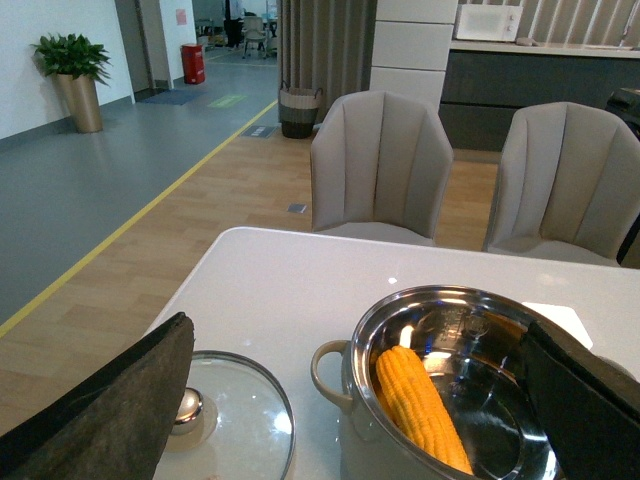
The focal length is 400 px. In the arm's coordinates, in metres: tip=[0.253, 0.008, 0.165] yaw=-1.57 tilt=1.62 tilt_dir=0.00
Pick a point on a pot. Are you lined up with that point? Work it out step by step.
Pot: at (385, 440)
Where the gripper would land if lowered straight down: below the picture
Offset right in the picture ≈ 0.054 m
Offset up in the picture ≈ 0.135 m
Picture right, in the arm's axes = (cos(yaw), sin(yaw)) = (cos(-1.57), sin(-1.57)) = (0.001, -1.000)
Picture up, in the arm's axes = (-sin(yaw), cos(yaw)) = (1.000, 0.001)
Move = offset right × picture right + offset up × picture up = 0.054 × (0.001, -1.000) + 0.135 × (1.000, 0.001) = (0.135, -0.054) m
Goal = tip + move = (0.253, 0.008) + (0.135, -0.054) = (0.388, -0.046) m
Length of the move = √(0.135² + (-0.054)²) = 0.145 m
Lined up (within 0.02 m)? 0.145 ≥ 0.02, so no
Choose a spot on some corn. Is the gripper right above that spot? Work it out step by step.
Corn: at (420, 405)
Where the gripper would land if lowered straight down: below the picture
Offset right in the picture ≈ 0.094 m
Offset up in the picture ≈ 0.179 m
Picture right, in the arm's axes = (cos(yaw), sin(yaw)) = (cos(-1.57), sin(-1.57)) = (0.001, -1.000)
Picture up, in the arm's axes = (-sin(yaw), cos(yaw)) = (1.000, 0.001)
Move = offset right × picture right + offset up × picture up = 0.094 × (0.001, -1.000) + 0.179 × (1.000, 0.001) = (0.179, -0.094) m
Goal = tip + move = (0.253, 0.008) + (0.179, -0.094) = (0.432, -0.086) m
Length of the move = √(0.179² + (-0.094)²) = 0.202 m
Lined up (within 0.02 m)? 0.202 ≥ 0.02, so no
